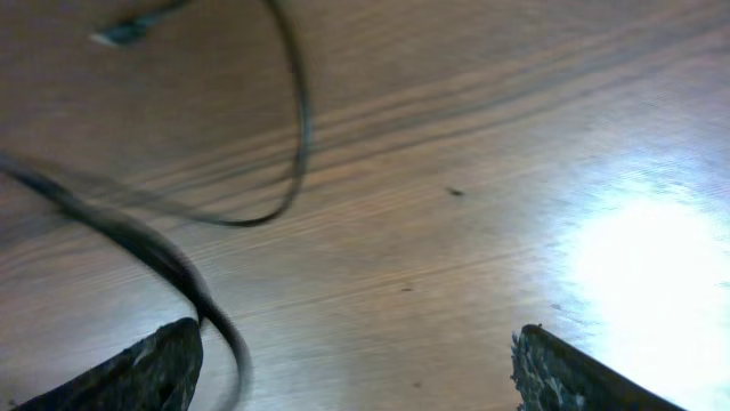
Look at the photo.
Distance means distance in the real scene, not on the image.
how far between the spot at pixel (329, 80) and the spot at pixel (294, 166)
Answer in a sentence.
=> They're about 48 mm apart.
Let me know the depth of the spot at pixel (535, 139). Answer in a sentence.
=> The camera is 180 mm from the spot at pixel (535, 139).
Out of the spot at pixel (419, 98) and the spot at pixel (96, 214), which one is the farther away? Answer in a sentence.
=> It's the spot at pixel (96, 214).
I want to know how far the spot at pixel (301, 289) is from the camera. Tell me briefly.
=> Estimated at 227 mm.
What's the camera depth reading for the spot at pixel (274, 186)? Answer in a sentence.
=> The depth is 206 mm.
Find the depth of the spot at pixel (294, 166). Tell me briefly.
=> Estimated at 200 mm.
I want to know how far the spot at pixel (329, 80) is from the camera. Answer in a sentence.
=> I'd say 183 mm.
